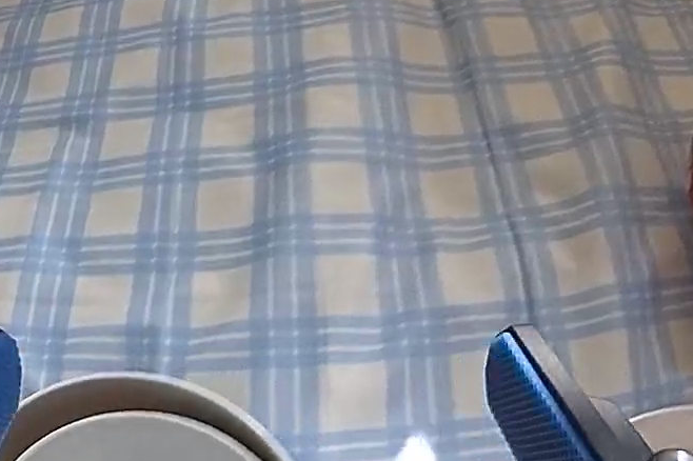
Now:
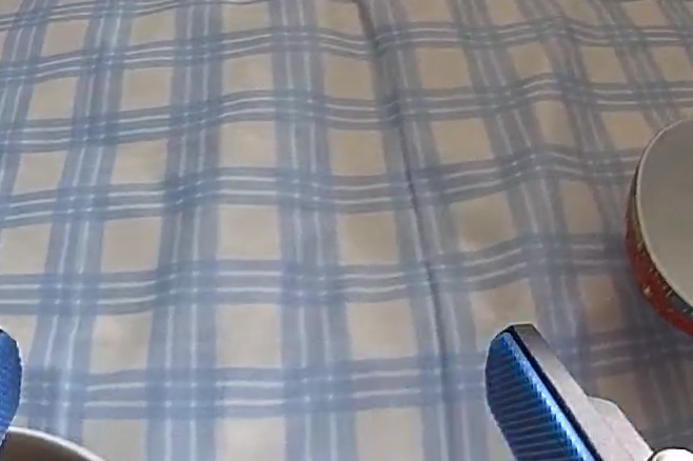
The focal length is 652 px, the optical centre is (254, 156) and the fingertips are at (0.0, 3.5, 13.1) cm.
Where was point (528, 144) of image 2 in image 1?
[594, 105]
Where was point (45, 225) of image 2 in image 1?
[136, 188]
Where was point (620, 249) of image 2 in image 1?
[683, 201]
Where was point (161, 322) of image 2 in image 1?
[260, 275]
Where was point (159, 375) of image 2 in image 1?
[262, 325]
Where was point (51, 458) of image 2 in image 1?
[174, 401]
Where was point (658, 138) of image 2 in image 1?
out of view
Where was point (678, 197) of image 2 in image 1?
out of view
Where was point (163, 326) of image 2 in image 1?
[263, 279]
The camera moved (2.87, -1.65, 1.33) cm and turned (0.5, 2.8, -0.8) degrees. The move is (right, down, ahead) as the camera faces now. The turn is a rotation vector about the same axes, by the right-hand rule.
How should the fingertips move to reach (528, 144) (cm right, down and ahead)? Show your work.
In image 1: (594, 105)
Lens distortion: too large to triangulate
Depth by eye ≈ 31.7 cm
Right of the camera ≈ 14.2 cm
Down from the camera ≈ -0.6 cm
Offset = (right, down, depth) - fingertips = (14.2, -0.6, 31.7) - (0.0, 3.5, 13.1) = (14.2, -4.1, 18.6) cm
Between the fingers? no
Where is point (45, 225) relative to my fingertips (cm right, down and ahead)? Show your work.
In image 1: (136, 188)
Lens distortion: too large to triangulate
Depth by eye ≈ 31.6 cm
Right of the camera ≈ -10.5 cm
Down from the camera ≈ 3.5 cm
Offset = (right, down, depth) - fingertips = (-10.5, 3.5, 31.6) - (0.0, 3.5, 13.1) = (-10.5, 0.0, 18.5) cm
Between the fingers? no
